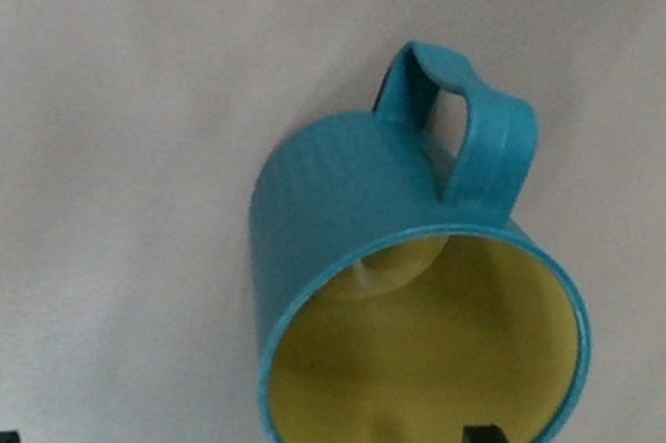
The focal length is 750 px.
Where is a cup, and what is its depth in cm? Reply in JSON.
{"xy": [415, 321], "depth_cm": 23.8}
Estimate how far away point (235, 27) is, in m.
0.23
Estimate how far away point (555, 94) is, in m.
0.25
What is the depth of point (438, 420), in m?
0.21
